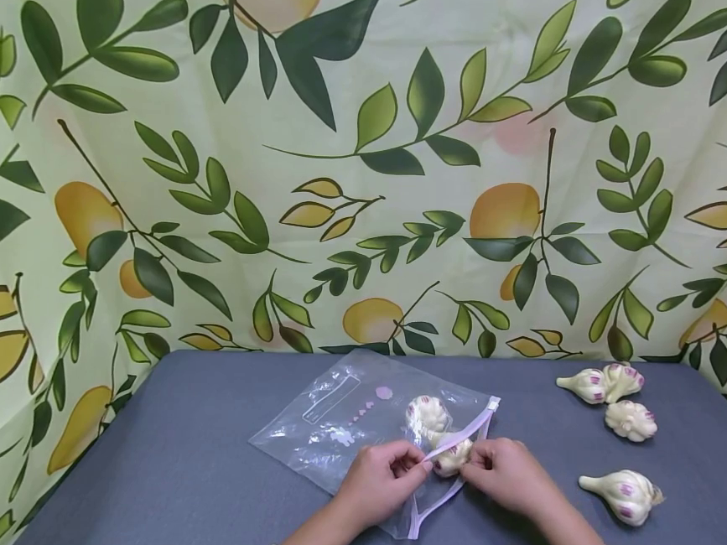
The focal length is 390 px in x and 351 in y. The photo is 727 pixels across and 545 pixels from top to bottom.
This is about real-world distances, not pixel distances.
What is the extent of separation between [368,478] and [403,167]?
42.9cm

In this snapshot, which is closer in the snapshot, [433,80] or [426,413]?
[433,80]

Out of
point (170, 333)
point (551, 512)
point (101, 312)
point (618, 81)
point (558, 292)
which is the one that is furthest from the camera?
point (170, 333)

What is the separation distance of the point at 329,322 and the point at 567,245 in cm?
43.1

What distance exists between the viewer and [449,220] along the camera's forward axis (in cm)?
57.6

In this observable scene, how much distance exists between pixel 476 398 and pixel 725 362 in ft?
1.519

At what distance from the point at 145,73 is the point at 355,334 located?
523 millimetres

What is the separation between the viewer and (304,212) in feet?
1.859

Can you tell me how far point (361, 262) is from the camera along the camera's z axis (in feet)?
2.065

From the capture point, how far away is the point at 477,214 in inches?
22.20

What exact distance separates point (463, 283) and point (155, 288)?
0.515 m

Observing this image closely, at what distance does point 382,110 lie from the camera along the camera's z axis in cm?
48.1

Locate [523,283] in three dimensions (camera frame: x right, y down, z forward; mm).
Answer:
(270, 21, 638)

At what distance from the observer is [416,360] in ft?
2.398

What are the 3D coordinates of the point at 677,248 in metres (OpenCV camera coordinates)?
(0.487, -0.041, 0.574)

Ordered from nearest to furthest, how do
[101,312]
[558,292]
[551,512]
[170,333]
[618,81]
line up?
1. [551,512]
2. [618,81]
3. [101,312]
4. [558,292]
5. [170,333]

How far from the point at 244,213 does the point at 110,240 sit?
20.2 cm

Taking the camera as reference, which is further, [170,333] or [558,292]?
[170,333]

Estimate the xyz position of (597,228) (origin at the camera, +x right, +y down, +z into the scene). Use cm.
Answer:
(36.5, -7.7, 58.3)

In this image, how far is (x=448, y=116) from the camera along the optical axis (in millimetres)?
480

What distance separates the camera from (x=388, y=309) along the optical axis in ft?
2.264

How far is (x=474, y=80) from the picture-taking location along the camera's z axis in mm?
456

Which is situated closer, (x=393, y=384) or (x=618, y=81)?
(x=618, y=81)
